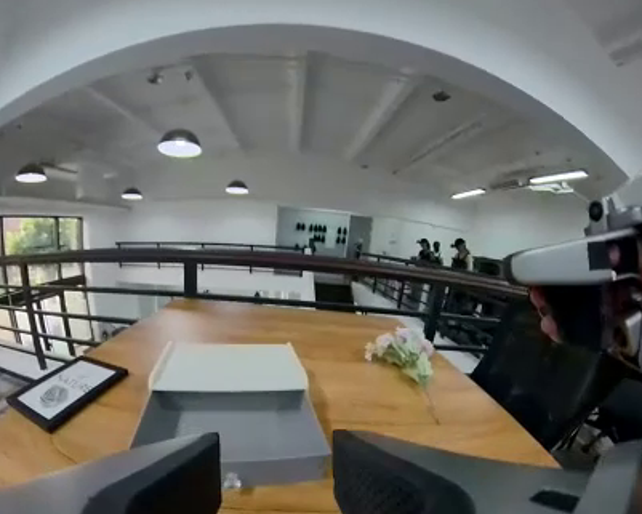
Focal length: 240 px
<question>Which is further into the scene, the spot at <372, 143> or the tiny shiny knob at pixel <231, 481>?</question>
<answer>the spot at <372, 143></answer>
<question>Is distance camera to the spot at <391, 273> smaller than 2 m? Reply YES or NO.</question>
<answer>YES</answer>
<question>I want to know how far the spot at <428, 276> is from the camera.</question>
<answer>1.18 m</answer>
